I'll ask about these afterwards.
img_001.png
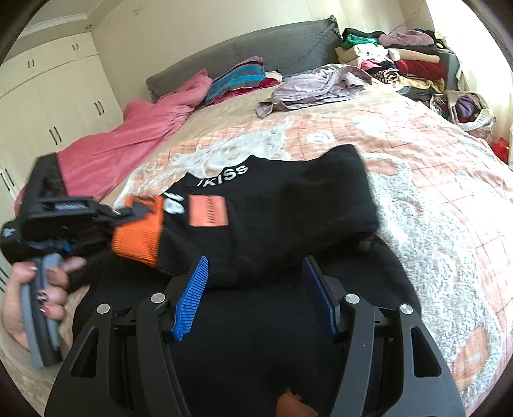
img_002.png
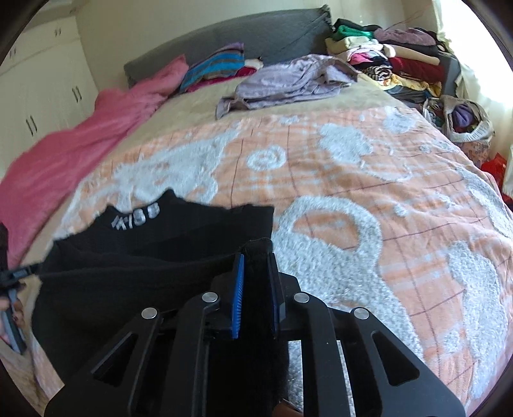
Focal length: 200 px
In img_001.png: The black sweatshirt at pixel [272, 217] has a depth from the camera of 8.3 in.
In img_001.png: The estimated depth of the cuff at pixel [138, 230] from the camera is 6.7 in.
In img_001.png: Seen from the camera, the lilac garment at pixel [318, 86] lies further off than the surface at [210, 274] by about 17.4 in.
